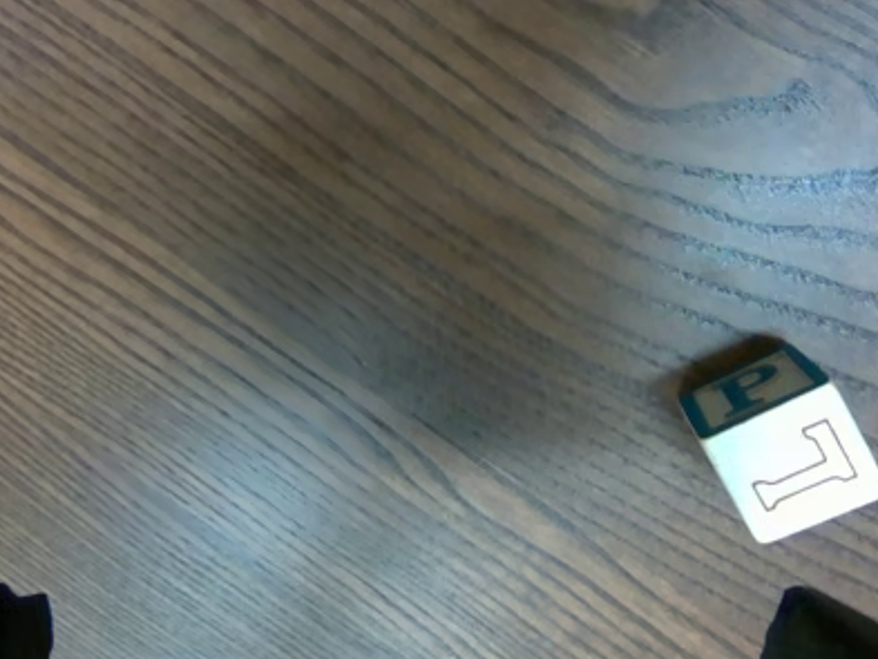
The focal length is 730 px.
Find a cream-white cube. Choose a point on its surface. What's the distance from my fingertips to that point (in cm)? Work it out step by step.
Where the fingertips would meet: pixel (370, 629), depth ≈ 9.5 cm
Cream-white cube: pixel (769, 418), depth ≈ 15.6 cm
Ahead = object depth - fingertip depth = 15.6 - 9.5 = 6.1 cm
Right of the fingertips ≈ 8.6 cm
Down from the fingertips ≈ -2.4 cm
Total distance = sqrt(ahead^2 + right^2 + down^2) = sqrt(6.1^2 + 8.6^2 + (-2.4)^2) = 10.8 cm
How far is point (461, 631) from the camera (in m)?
0.226
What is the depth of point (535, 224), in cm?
18.2
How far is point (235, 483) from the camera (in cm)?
22.5
